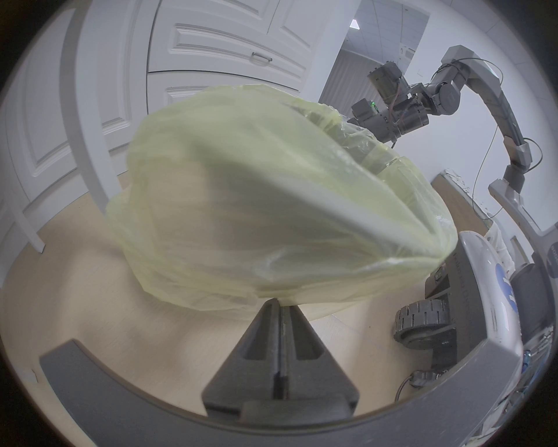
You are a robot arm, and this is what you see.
Question: depth check: point 404,310 vs point 176,337, which is farther
Answer: Point 404,310

Question: depth check: point 208,341 vs point 400,310, which is farther
Answer: Point 400,310

Question: depth check: point 211,314 vs point 379,308, which is farther
Answer: Point 379,308

Question: i need the depth for point 387,314
Give it in centimetres. Round it. Say it as you would aloud.
Answer: Twenty-seven centimetres

Question: What's the 3D distance point 379,308 to point 176,337, in centimetres? Round it. Say it as you would aloud.
Answer: Thirty-nine centimetres

